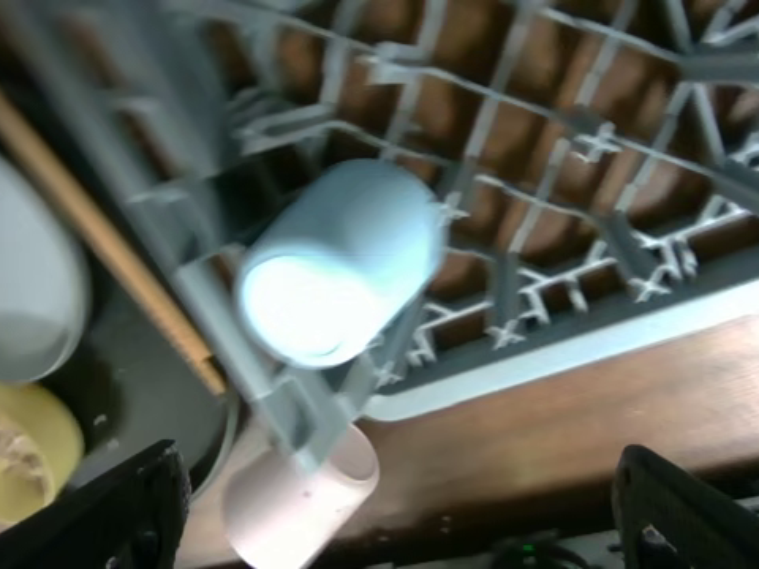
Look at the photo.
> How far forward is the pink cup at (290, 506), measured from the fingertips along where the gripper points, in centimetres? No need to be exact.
The along-axis distance from the fingertips to the pink cup at (290, 506) works out to 15 centimetres.
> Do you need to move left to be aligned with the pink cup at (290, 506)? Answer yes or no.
yes
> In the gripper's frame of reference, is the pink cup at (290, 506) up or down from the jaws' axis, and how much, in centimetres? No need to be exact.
In gripper coordinates, the vertical correction needed to align with the pink cup at (290, 506) is 18 centimetres down.
